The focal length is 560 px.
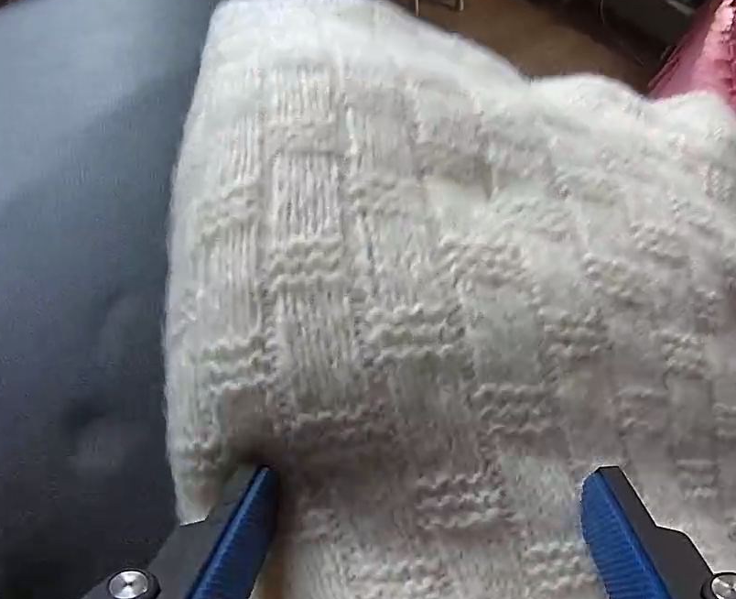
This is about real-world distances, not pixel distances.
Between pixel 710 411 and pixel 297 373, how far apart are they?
0.11m

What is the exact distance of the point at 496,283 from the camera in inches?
5.09

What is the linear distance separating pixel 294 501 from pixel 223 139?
8.9cm

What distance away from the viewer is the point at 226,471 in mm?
110

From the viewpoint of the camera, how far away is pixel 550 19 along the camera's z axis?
186.0 cm

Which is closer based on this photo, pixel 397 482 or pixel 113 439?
pixel 397 482

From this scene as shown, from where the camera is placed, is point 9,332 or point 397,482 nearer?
point 397,482

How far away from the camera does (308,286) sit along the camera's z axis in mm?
120

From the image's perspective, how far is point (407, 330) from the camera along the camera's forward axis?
120 mm

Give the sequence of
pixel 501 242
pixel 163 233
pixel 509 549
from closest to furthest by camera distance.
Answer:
pixel 509 549 → pixel 501 242 → pixel 163 233

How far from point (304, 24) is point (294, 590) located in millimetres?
164

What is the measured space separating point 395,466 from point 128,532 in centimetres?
8.8

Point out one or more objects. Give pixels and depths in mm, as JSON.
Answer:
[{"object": "folded cream knitted sweater", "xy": [465, 266], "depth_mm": 129}]

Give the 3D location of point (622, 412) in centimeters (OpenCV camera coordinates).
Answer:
(6.3, 2.8, 12.9)

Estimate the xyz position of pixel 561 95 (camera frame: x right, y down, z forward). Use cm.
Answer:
(6.7, -7.3, 18.4)

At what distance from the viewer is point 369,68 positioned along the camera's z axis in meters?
0.15

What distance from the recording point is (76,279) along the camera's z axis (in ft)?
0.62

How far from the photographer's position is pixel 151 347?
0.18 m
